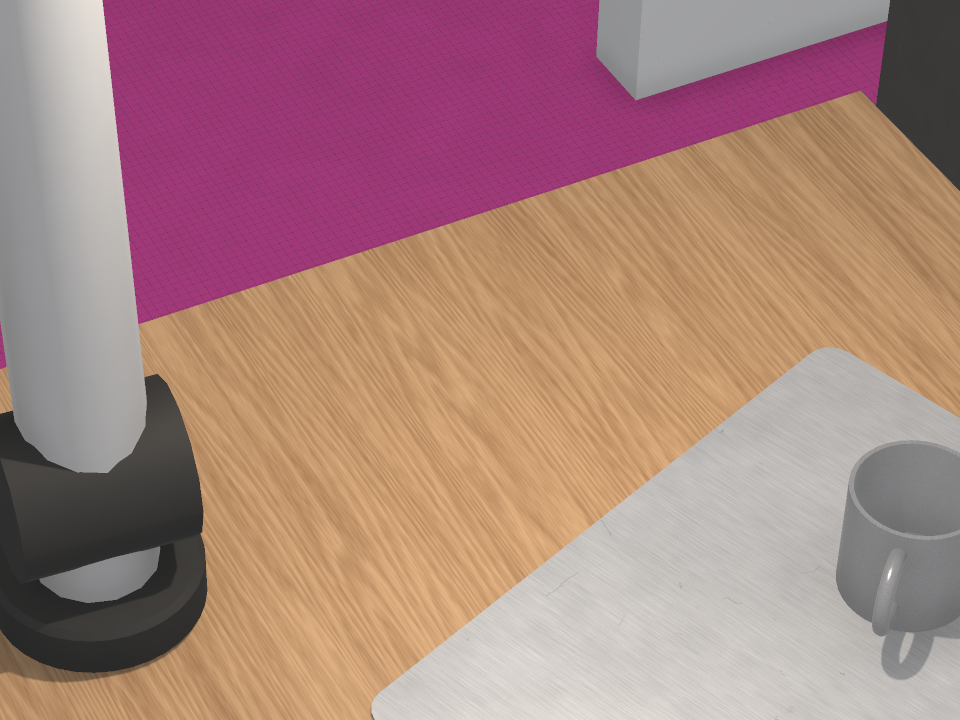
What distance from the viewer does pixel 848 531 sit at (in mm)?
1846

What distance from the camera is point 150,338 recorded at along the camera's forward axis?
2039 millimetres

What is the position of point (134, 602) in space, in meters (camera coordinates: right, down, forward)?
(-0.201, 0.141, 1.820)

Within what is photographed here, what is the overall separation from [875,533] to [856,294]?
1.000 feet

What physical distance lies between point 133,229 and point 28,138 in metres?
1.667

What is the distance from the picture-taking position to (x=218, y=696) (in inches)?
71.44

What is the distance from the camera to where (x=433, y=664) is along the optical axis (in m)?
1.833

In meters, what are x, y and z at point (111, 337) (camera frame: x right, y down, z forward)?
(-0.202, -0.012, 1.711)

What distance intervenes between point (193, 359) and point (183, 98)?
4.790 feet

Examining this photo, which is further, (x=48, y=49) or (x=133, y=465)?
(x=133, y=465)

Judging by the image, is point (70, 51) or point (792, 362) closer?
point (70, 51)

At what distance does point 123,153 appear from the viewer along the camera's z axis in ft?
11.080

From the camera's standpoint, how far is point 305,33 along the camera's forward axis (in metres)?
3.542

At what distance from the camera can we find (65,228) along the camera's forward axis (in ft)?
5.438

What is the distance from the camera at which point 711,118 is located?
3443 millimetres

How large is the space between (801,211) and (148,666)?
59.4 cm

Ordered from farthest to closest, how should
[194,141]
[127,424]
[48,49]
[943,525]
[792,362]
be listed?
[194,141] → [792,362] → [943,525] → [127,424] → [48,49]
